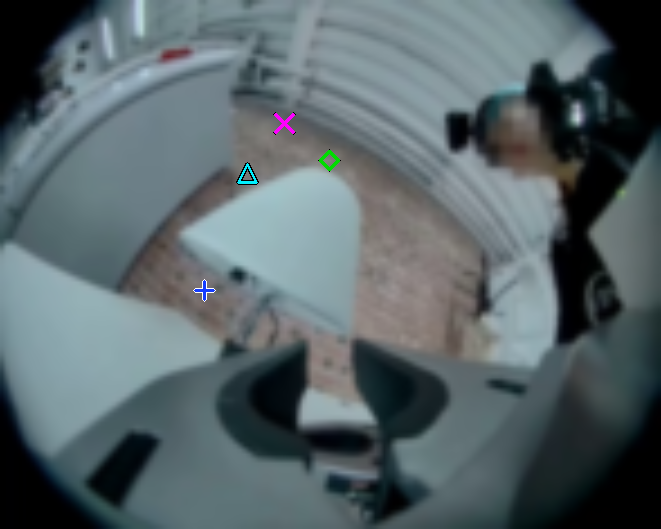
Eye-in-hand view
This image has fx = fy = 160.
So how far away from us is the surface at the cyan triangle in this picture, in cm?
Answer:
77
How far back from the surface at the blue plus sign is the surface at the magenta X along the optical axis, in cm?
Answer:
55
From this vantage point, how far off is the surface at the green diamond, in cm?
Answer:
102
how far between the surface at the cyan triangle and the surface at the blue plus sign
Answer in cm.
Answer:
68
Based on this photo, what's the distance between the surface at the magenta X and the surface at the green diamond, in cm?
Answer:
62
